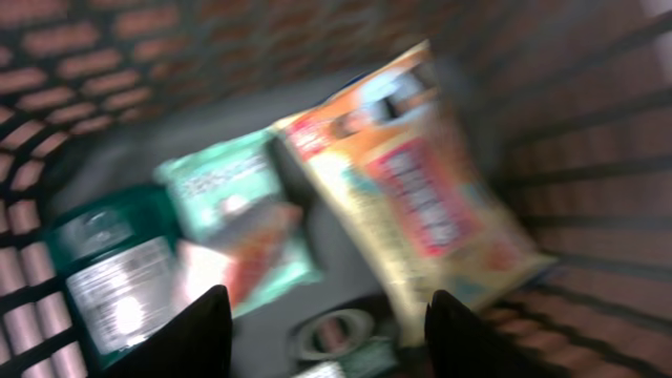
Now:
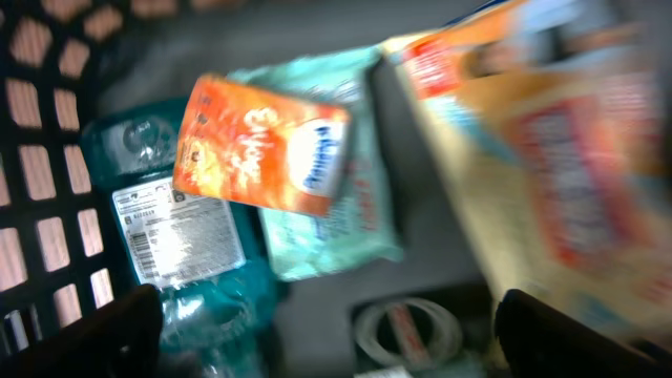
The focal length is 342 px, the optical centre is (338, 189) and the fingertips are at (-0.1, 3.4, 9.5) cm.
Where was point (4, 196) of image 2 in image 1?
out of view
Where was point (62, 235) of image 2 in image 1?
[32, 319]
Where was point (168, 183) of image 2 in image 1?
[123, 256]
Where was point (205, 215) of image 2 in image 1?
[159, 275]
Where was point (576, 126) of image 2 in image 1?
[416, 158]
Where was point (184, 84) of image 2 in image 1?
[122, 178]
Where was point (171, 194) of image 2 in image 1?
[127, 265]
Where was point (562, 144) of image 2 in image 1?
[410, 172]
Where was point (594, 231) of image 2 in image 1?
[445, 228]
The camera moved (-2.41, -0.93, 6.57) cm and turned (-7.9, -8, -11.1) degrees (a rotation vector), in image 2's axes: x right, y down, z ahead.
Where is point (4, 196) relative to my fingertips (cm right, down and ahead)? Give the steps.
In image 1: out of view, so can't triangulate
Depth by eye ~ 14.6 cm
Right of the camera = (x - centre x) * depth / focal length = (4 - 338) * 14.6 / 342 = -14.3 cm
Down from the camera = (y - centre y) * depth / focal length = (196 - 189) * 14.6 / 342 = 0.3 cm
From the fingertips = (right, down, depth) - fingertips = (-14.3, 0.3, 14.6) - (-0.1, 3.4, 9.5) = (-14.2, -3.1, 5.1) cm
Between the fingers? no
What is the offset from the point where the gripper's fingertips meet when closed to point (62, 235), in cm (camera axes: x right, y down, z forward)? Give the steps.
In image 1: (32, 319)
Lens distortion: small
With the camera's turn undone = (32, 319) rotated by (7.9, 8, 11.1) degrees = (104, 209)
Parallax in x = 104 - 62 = 42 px
Pixels from centre = 104 - 338 = -234 px
Depth = (focal length * move right - pixels from centre * move ahead) / parallax = (342 * (-2.41) - (-234) * 6.57) / 42 = (-824.22 - (-1537.38)) / 42 = 713.16 / 42 = 17.0 cm
Right of the camera ~ -13.9 cm
Down from the camera ~ 2.3 cm
From the fingertips = (right, down, depth) - fingertips = (-13.9, 2.3, 17.0) - (-0.1, 3.4, 9.5) = (-13.8, -1.1, 7.5) cm
Between the fingers? no
